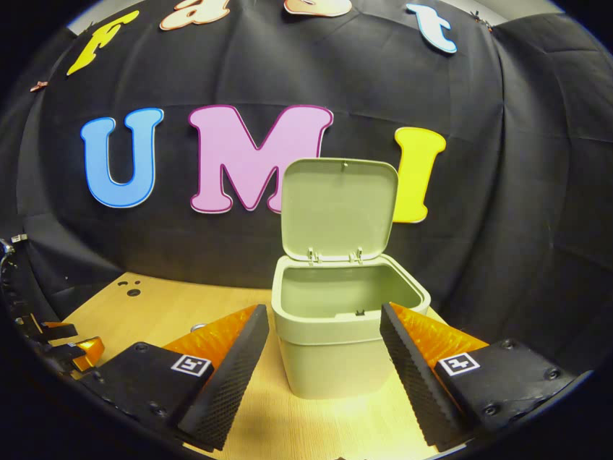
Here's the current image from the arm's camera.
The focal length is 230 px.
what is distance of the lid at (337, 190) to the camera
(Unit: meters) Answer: 0.365 m.
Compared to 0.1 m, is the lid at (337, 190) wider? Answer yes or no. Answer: Yes.
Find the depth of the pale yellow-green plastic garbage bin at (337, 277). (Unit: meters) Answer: 0.431 m.
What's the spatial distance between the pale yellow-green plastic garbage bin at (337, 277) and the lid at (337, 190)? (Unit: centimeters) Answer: 19.3 cm.
